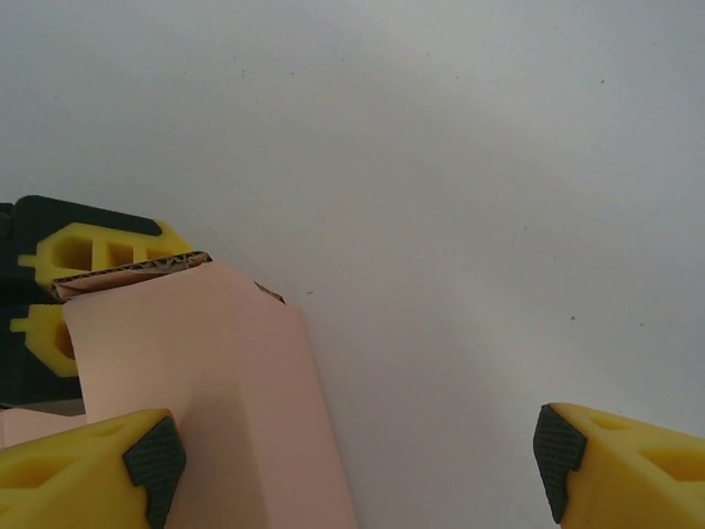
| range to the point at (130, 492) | 76 mm |
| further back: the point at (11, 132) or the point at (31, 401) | the point at (11, 132) |
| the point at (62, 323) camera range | 115 mm |
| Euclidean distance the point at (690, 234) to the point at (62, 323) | 231 mm |
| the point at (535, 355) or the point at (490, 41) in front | the point at (535, 355) |
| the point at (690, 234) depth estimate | 180 mm |
